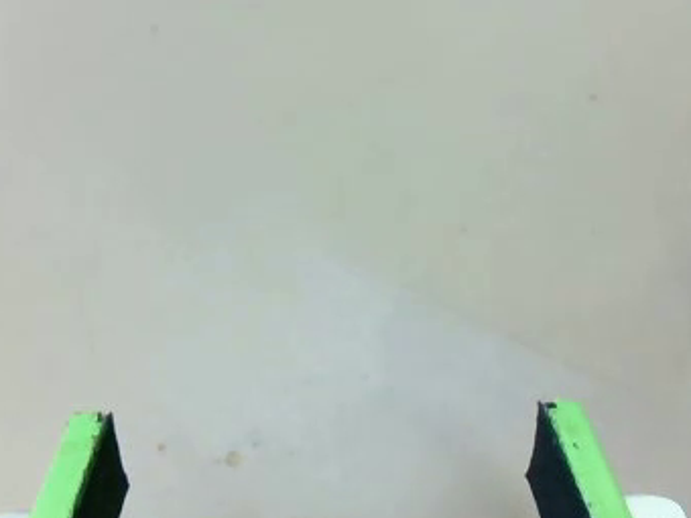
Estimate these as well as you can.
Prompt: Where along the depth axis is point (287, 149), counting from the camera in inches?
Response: 11.7 inches

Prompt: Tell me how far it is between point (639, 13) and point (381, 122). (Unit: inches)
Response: 5.6 inches

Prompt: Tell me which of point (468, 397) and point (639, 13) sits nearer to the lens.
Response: Point (468, 397)

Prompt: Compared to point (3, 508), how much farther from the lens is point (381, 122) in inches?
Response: 2.1 inches

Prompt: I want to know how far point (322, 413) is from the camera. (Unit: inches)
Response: 10.3 inches

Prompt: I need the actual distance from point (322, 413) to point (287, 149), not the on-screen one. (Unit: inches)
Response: 4.2 inches

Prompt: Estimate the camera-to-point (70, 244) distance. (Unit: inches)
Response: 11.2 inches

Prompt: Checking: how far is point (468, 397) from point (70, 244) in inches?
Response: 6.6 inches

